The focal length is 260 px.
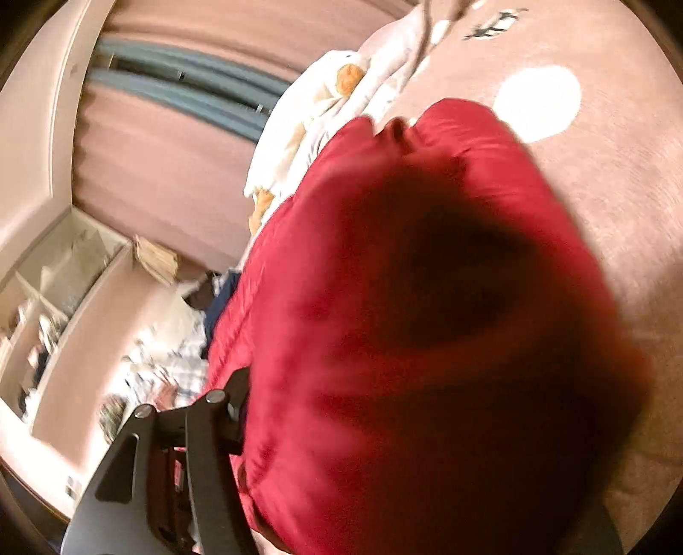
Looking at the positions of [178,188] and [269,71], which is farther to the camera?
[178,188]

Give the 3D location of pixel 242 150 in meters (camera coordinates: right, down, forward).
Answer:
(-0.528, -0.686, 1.197)

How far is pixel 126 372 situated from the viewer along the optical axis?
3.443 ft

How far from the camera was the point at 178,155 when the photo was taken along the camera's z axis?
1.17 metres

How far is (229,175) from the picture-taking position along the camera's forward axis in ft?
4.25

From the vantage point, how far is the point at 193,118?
103.4 cm

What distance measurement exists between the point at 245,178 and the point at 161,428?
1.47 metres

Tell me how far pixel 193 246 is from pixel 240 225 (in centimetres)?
40.4

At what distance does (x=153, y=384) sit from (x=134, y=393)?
22.7 centimetres

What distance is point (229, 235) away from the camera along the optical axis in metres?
1.54

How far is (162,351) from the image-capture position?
47.18 inches

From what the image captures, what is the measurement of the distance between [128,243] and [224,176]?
0.92m

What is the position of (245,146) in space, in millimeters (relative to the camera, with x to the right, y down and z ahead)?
(-505, -700, 1184)

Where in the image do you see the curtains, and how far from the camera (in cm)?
(162, 170), 121.6 cm

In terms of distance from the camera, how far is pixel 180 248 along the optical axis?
5.159 ft

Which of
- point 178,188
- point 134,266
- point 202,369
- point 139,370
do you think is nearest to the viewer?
point 202,369

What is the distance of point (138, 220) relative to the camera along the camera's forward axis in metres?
1.38

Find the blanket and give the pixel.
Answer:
(618,179)

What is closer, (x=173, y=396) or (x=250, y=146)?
(x=173, y=396)
